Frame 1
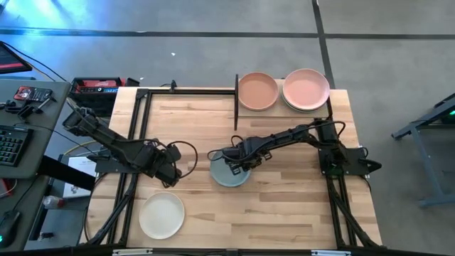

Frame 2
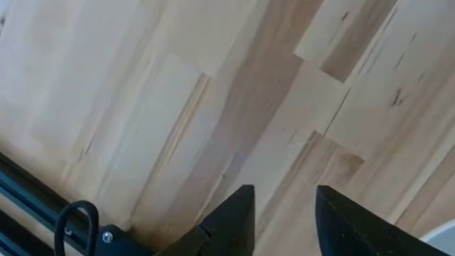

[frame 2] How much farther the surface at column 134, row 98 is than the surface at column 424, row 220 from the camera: 6.6cm.
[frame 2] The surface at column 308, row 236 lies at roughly 24.5cm from the camera.
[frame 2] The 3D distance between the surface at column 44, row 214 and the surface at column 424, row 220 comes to 32.3cm.
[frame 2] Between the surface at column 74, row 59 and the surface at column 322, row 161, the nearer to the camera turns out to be the surface at column 322, row 161.
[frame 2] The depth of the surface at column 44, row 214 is 30.3cm.
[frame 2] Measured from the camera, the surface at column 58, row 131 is 31.0cm away.
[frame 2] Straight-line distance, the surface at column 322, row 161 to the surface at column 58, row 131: 24.1cm.
